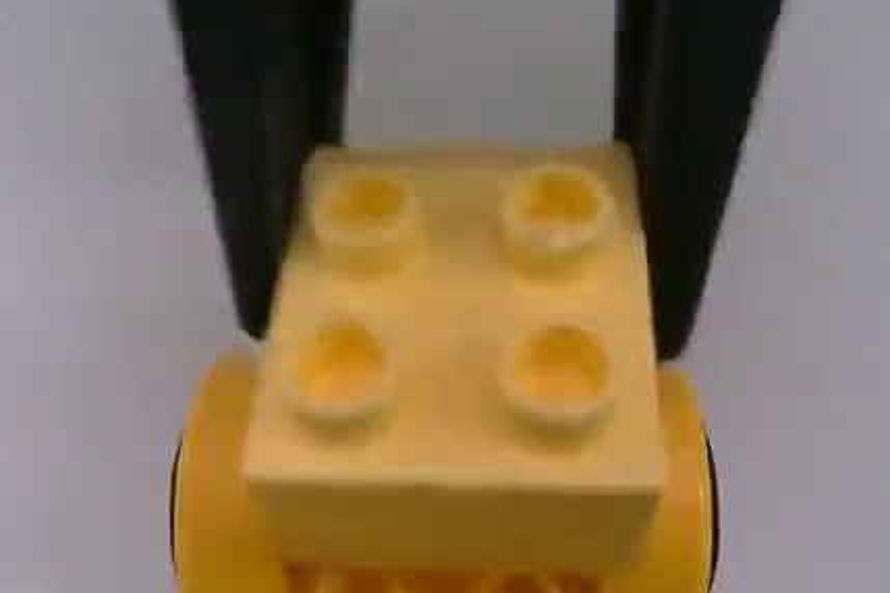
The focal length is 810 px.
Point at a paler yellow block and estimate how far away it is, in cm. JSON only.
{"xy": [455, 343], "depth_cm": 6.9}
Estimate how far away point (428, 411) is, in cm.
6.6
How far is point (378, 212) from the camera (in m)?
0.080
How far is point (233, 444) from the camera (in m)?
0.088
